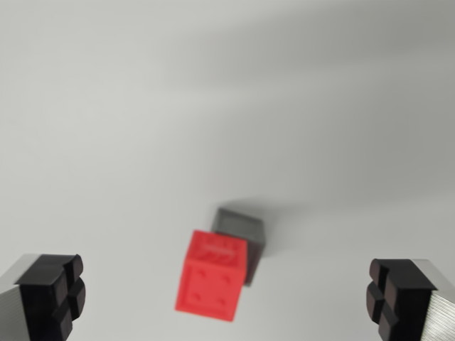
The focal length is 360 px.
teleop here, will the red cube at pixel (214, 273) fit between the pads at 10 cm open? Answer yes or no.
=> Yes.
